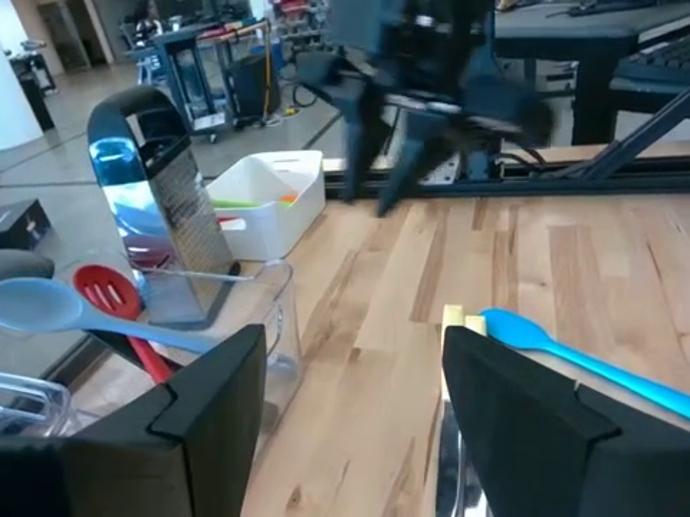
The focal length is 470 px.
Prompt: Estimate how far from the lens the spot at (574, 410) is. Give it in cm. No need to be exact.
Response: About 7 centimetres.

Prompt: please estimate depth for the spot at (350, 471)
Give it in cm. No need to be exact.
Response: About 33 centimetres.

Prompt: Estimate the real-world distance between the spot at (350, 471) and the spot at (209, 273). Give it in cm. No need to be exact.
Response: About 29 centimetres.

Prompt: From the camera, how far is the spot at (535, 117)? Give it in cm. No need to be exact.
Response: About 27 centimetres.

Prompt: What's the camera depth reading for the spot at (45, 20)? Give it in cm. No need to be exact.
Response: About 490 centimetres.

Prompt: please estimate depth for the spot at (370, 196)
Give it in cm. No need to be exact.
Response: About 71 centimetres.

